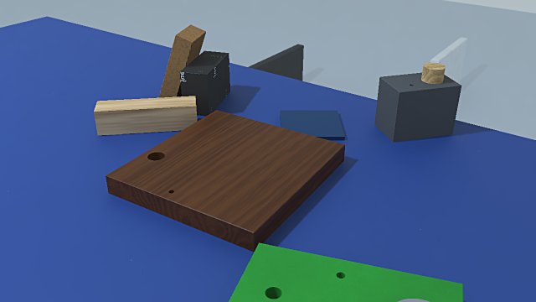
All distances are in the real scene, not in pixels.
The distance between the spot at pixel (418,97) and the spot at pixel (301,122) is 122 mm.
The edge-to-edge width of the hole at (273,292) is 10 mm.
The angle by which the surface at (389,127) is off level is 90°.
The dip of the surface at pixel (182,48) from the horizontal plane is 90°.
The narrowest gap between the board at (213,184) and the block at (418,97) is 66 mm.
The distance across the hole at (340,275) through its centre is 6 mm.
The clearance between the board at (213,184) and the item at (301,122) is 5 mm.
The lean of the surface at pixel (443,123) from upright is 0°.
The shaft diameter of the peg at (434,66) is 21 mm.
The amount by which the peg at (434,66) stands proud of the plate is 15 mm.
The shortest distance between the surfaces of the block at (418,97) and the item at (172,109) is 189 mm.
